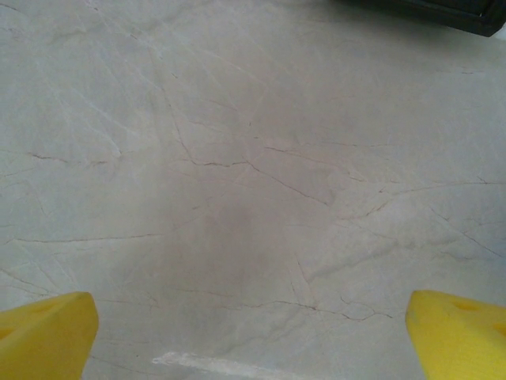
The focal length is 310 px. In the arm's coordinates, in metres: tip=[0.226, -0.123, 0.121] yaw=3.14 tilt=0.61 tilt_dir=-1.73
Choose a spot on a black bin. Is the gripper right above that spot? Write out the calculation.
Black bin: pixel (443, 12)
Spot straight below the gripper: (232, 270)
Gap right in the picture ~ 0.126 m
Gap up in the picture ~ 0.154 m
Picture right, in the arm's axes = (cos(yaw), sin(yaw)) = (cos(3.14), sin(3.14)) = (-1.000, 0.002)
Picture up, in the arm's axes = (-sin(yaw), cos(yaw)) = (-0.002, -1.000)
Move = gap right * picture right + gap up * picture up = 0.126 * (-1.000, 0.002) + 0.154 * (-0.002, -1.000) = (-0.126, -0.154) m
Target = tip + move = (0.226, -0.123) + (-0.126, -0.154) = (0.100, -0.277) m
Distance to move = sqrt((-0.126)**2 + (-0.154)**2) = 0.199 m
Lined up (within 0.02 m)? 0.199 >= 0.02, so no
